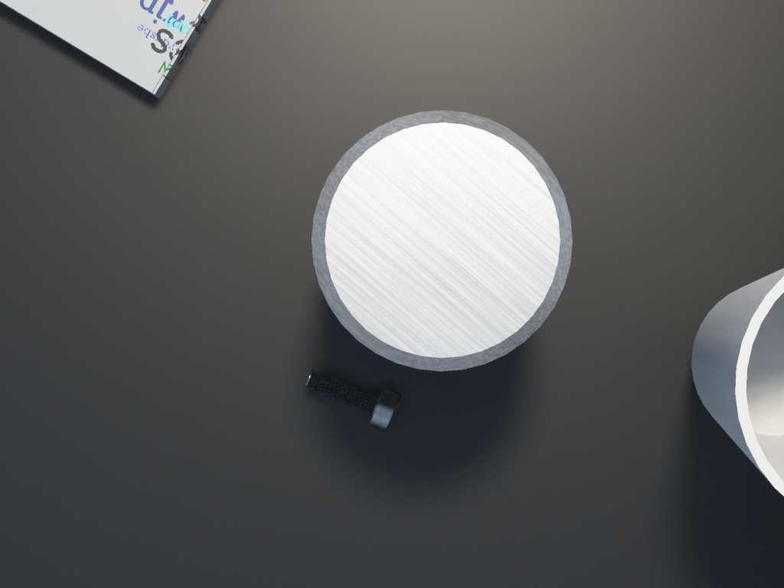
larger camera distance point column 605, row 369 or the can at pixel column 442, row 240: point column 605, row 369
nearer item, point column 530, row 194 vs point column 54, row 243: point column 530, row 194
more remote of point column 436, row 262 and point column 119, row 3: point column 119, row 3
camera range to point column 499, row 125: 0.388 m
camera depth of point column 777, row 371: 0.491 m
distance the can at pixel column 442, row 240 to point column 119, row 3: 0.171 m
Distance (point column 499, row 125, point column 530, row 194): 0.021 m
